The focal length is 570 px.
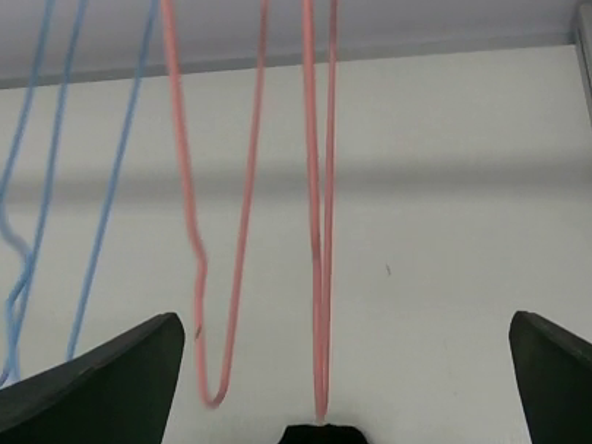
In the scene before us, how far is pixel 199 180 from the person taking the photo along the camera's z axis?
2.332 ft

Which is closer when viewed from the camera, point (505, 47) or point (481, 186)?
point (481, 186)

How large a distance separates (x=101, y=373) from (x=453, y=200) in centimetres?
55.6

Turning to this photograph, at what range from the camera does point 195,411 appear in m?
0.58

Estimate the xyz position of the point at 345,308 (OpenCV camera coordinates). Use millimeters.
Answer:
(53, 91, 593)

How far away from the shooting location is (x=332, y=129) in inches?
27.26

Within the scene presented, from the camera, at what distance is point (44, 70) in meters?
0.86

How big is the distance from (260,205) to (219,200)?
5.2 cm

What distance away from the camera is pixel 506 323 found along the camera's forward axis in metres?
0.54

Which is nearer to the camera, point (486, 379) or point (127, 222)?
point (486, 379)

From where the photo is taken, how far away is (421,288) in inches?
22.91

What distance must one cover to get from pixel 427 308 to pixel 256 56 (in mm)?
419

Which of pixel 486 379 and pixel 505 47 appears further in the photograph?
pixel 505 47

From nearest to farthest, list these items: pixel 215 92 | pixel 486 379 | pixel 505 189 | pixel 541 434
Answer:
pixel 541 434 < pixel 486 379 < pixel 505 189 < pixel 215 92

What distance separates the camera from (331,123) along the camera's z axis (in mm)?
697

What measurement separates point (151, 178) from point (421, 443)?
0.45m

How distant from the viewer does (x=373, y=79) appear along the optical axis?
717 mm

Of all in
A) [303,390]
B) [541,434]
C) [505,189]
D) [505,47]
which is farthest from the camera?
[505,47]

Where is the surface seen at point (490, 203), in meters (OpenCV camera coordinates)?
(0.211, -0.020, 0.605)

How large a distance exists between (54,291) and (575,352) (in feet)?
2.22

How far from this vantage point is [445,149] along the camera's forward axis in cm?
64.8

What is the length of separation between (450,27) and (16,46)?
0.58m

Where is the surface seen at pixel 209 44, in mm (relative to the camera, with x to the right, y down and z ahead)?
(-112, -233, 781)
